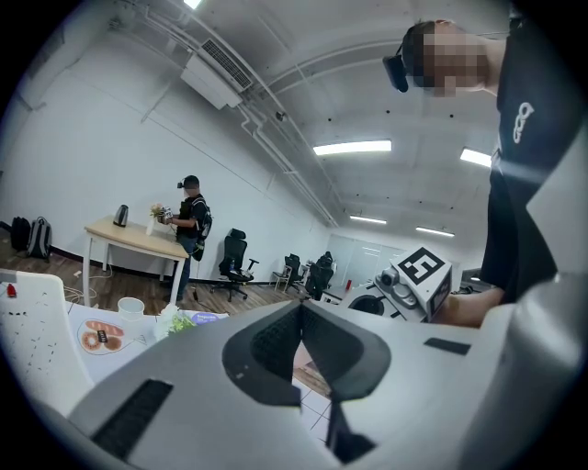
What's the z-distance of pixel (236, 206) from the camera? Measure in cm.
~255.9 centimetres.
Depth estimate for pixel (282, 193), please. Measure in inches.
~137.6 inches.
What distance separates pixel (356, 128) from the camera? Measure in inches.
~84.7 inches.
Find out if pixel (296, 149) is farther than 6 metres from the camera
Nope.
